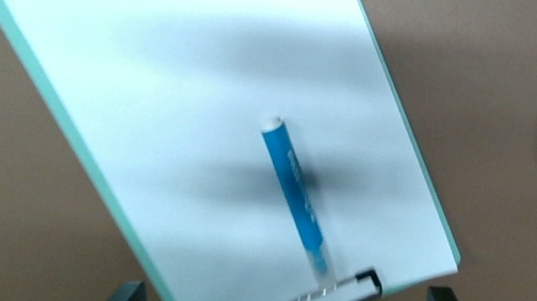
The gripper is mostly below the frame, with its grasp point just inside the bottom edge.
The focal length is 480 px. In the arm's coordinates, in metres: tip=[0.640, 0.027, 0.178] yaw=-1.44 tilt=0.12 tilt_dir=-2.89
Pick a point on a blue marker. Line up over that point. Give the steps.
Blue marker: at (274, 132)
Spot straight below the gripper: (300, 152)
Gap right in the picture ≈ -0.017 m
Gap up in the picture ≈ 0.018 m
Picture right, in the arm's axes = (cos(yaw), sin(yaw)) = (cos(-1.44), sin(-1.44)) = (0.130, -0.991)
Picture up, in the arm's axes = (-sin(yaw), cos(yaw)) = (0.991, 0.130)
Move = gap right · picture right + gap up · picture up = -0.017 · (0.130, -0.991) + 0.018 · (0.991, 0.130) = (0.016, 0.019) m
Target = tip + move = (0.640, 0.027) + (0.016, 0.019) = (0.656, 0.046) m
Distance to move = √(0.016² + 0.019²) = 0.025 m
Lined up before moving (within 0.02 m)? 0.025 ≥ 0.02, so no
